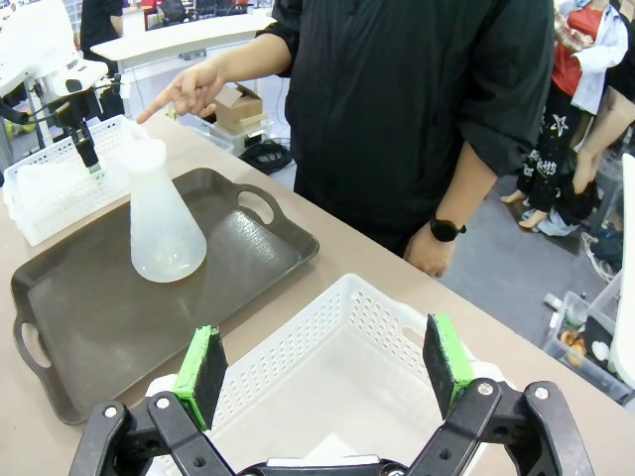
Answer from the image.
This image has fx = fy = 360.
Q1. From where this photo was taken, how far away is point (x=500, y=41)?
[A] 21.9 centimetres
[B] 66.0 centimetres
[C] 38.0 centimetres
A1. C

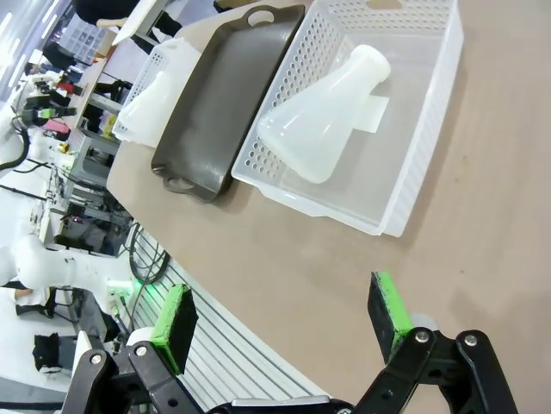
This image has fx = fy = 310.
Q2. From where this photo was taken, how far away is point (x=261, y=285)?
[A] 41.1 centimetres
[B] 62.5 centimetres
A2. A

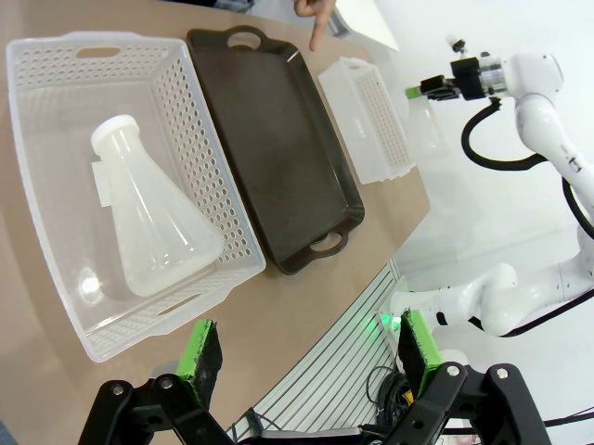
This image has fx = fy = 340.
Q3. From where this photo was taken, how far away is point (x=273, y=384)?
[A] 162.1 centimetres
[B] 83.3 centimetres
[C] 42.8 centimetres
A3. C

